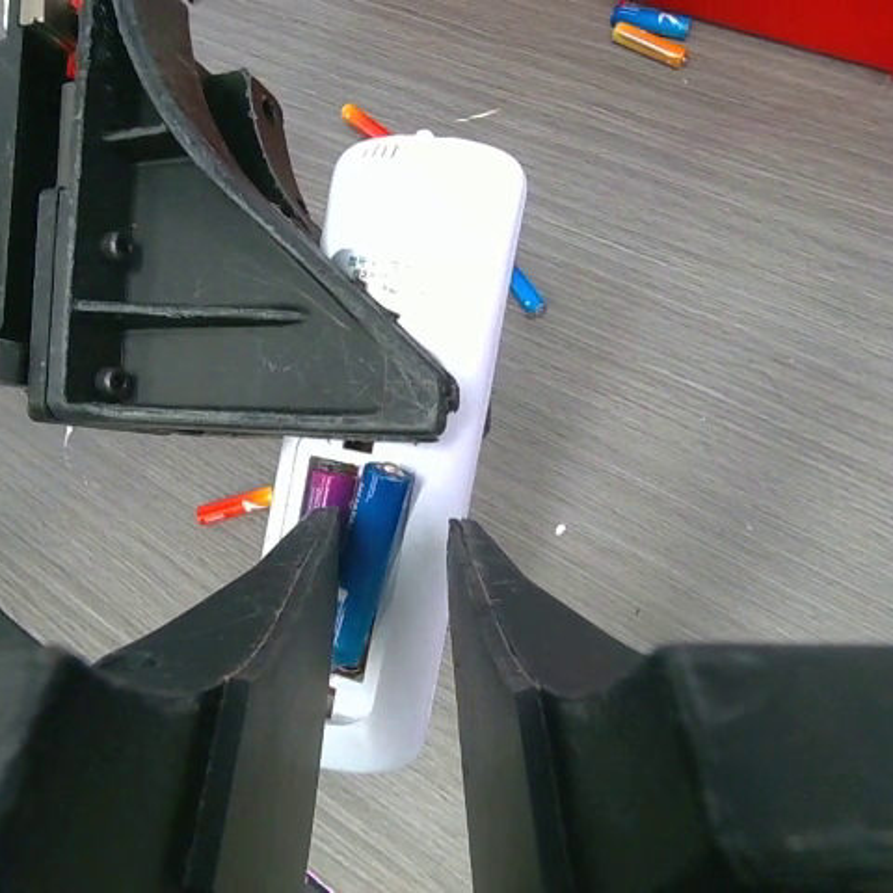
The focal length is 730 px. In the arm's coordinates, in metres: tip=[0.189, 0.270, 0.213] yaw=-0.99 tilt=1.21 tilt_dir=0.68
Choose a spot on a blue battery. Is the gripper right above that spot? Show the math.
Blue battery: pixel (387, 484)
Spot straight below the gripper: (390, 533)
Offset right in the picture ~ 0.000 m
Offset up in the picture ~ 0.009 m
Picture right, in the arm's axes = (cos(yaw), sin(yaw)) = (cos(-0.99), sin(-0.99)) = (0.549, -0.836)
Picture up, in the arm's axes = (-sin(yaw), cos(yaw)) = (0.836, 0.549)
Move = offset right * picture right + offset up * picture up = 0.000 * (0.549, -0.836) + 0.009 * (0.836, 0.549) = (0.008, 0.005) m
Target = tip + move = (0.189, 0.270) + (0.008, 0.005) = (0.197, 0.275) m
Length of the move = sqrt(0.008**2 + 0.005**2) = 0.009 m
Lined up (within 0.02 m)? 0.009 < 0.02, so yes
